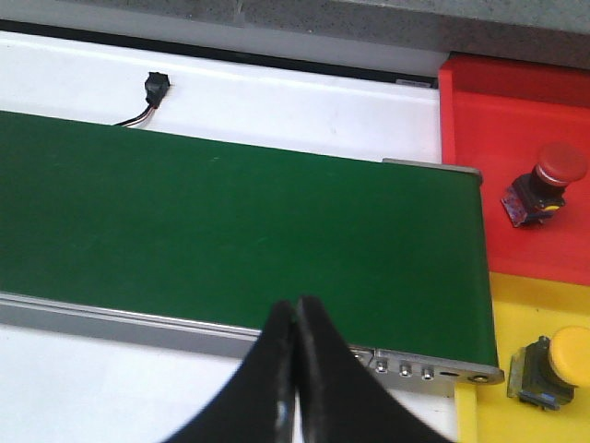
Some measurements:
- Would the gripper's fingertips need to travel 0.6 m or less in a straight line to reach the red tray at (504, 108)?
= yes
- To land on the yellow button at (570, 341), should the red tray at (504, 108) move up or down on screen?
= down
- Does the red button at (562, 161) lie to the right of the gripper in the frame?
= yes
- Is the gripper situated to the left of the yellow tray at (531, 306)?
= yes
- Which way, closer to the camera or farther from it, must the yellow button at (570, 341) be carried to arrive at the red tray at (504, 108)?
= farther
